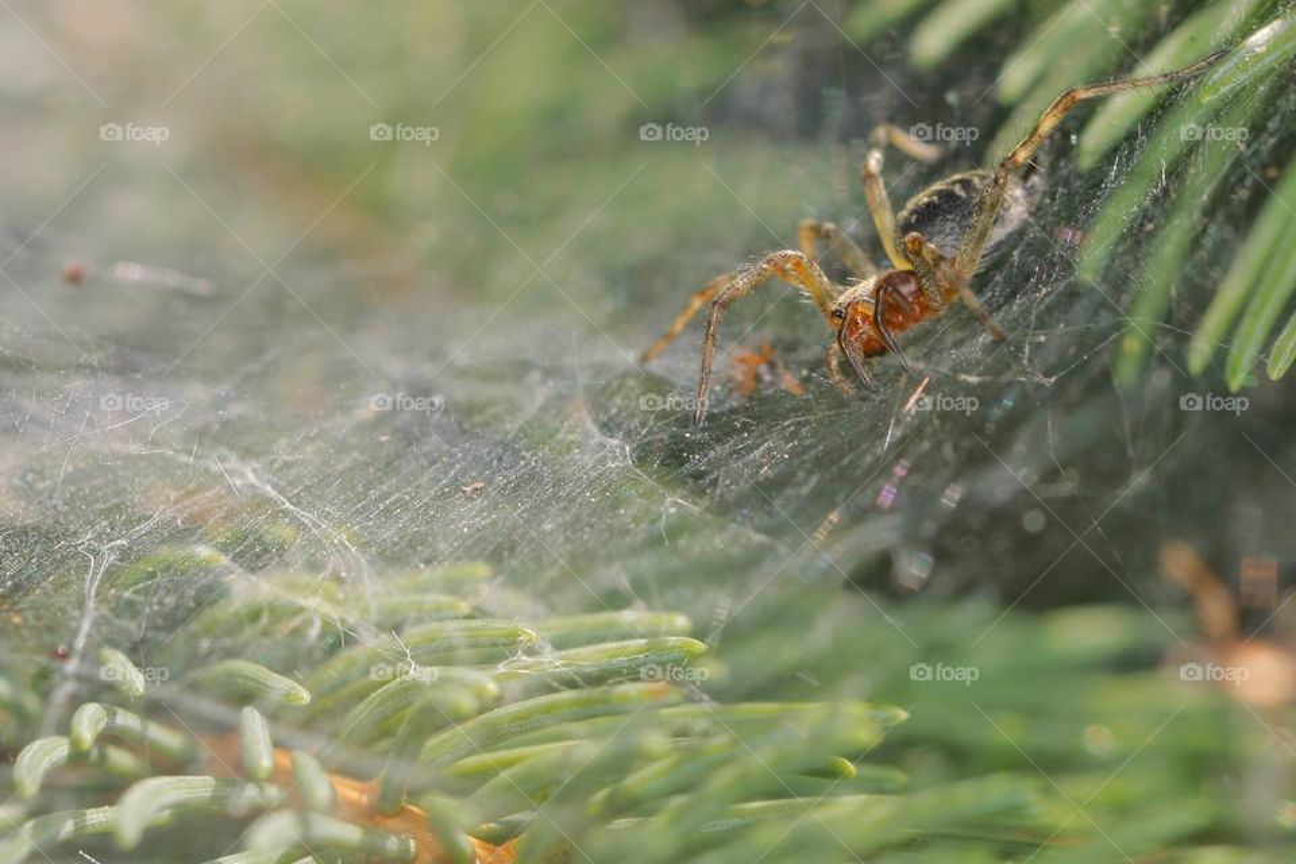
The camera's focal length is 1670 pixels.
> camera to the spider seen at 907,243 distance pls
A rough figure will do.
~8 centimeters
